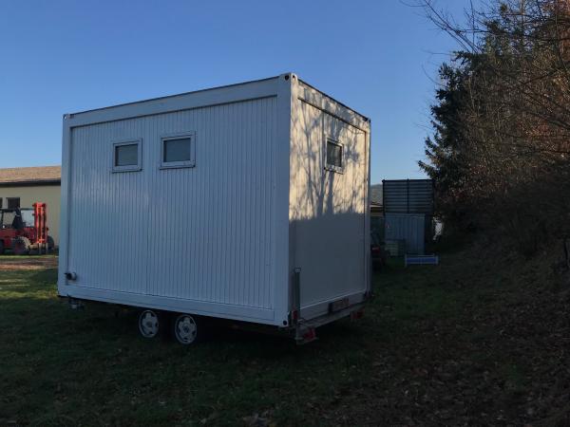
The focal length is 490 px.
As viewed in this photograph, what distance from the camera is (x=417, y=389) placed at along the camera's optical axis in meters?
5.22

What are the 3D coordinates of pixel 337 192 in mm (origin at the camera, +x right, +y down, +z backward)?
(722, -293, -6754)

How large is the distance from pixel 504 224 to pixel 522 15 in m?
11.7

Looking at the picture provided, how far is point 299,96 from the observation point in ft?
18.5

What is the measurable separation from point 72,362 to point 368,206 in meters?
4.65

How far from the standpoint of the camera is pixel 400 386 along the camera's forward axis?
5305 mm

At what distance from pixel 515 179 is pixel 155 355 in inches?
398

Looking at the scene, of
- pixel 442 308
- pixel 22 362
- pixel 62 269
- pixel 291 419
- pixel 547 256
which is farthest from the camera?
pixel 547 256

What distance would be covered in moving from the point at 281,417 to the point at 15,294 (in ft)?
29.6

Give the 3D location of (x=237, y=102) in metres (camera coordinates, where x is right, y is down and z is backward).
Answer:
(-0.57, -1.33, -5.93)

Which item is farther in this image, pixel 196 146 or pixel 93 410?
pixel 196 146

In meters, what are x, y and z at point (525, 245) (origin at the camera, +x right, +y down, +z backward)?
(6.65, 0.88, -13.62)

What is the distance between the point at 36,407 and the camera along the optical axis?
187 inches

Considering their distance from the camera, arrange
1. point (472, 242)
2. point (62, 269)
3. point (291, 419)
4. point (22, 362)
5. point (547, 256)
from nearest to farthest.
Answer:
point (291, 419), point (22, 362), point (62, 269), point (547, 256), point (472, 242)

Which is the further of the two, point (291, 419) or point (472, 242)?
point (472, 242)

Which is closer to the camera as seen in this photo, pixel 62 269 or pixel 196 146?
pixel 196 146

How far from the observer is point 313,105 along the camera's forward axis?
5996mm

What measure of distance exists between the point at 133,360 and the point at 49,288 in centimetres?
701

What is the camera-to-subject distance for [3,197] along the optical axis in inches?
1196

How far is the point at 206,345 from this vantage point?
6.45 metres

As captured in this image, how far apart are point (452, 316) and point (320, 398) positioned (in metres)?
4.66

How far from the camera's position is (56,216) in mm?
28953

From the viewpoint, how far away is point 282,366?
5.85 m
